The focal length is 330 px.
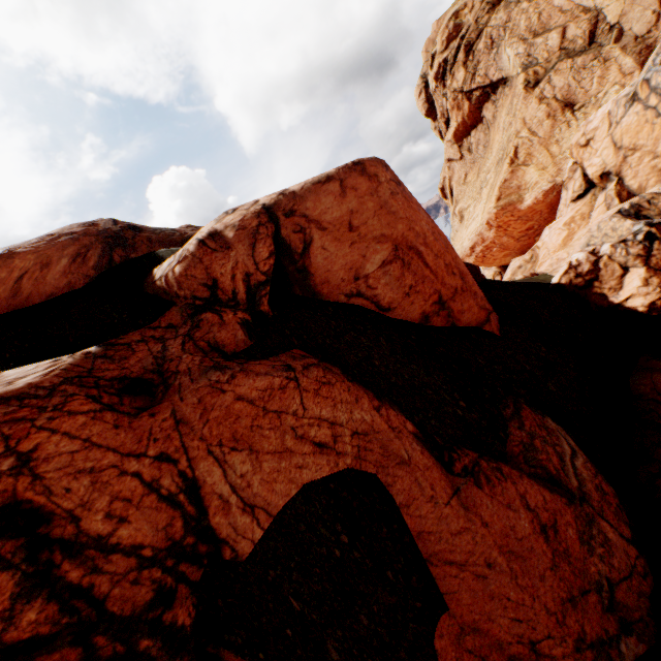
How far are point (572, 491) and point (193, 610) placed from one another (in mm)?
5510

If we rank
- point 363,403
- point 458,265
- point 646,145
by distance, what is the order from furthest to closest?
1. point 646,145
2. point 458,265
3. point 363,403

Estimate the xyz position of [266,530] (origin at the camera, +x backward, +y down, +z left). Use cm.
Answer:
(-420, 254, 81)

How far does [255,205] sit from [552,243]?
67.2ft

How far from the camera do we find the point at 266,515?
4.28 meters

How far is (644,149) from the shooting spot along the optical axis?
52.6ft

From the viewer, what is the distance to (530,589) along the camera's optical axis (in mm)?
4254

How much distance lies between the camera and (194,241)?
6.14m

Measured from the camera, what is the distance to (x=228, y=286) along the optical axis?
598cm

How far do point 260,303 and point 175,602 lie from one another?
4.27m

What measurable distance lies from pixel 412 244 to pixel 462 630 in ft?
20.3

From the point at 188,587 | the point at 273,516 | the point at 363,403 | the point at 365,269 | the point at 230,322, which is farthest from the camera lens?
the point at 365,269

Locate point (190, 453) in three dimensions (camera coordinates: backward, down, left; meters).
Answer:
(-4.32, 1.61, 1.83)

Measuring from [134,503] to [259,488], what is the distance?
1.44m

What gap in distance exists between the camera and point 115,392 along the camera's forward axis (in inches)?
180

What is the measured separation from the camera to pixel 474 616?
4.11 meters

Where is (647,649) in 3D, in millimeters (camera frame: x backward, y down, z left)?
(-4223, 4071, -4045)

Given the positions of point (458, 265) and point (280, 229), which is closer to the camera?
point (280, 229)

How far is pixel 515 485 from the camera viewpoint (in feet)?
16.5

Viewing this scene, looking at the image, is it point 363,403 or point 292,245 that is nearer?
point 363,403

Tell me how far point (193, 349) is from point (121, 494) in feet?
7.52

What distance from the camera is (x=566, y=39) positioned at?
23.5m
